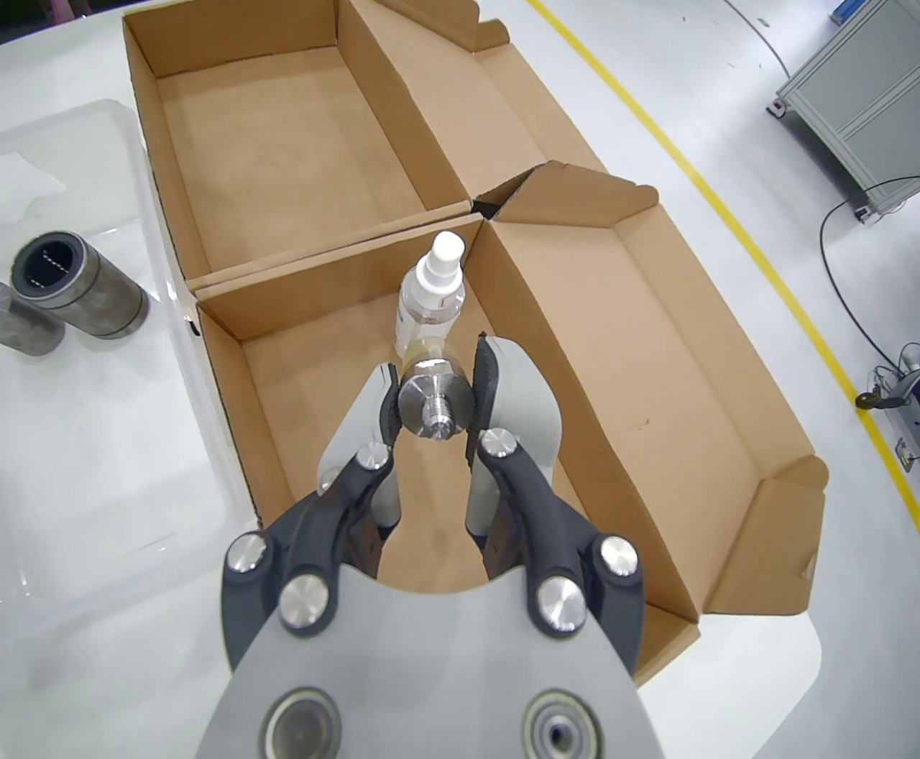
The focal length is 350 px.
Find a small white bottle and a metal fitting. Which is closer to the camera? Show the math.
Small white bottle: at (433, 291), depth ≈ 18.8 cm
Metal fitting: at (94, 285), depth ≈ 21.3 cm
Compare the depths: 18.8 < 21.3
Closer to the camera: small white bottle
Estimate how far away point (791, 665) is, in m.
0.278
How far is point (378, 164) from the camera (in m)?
0.347
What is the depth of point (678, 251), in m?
0.372
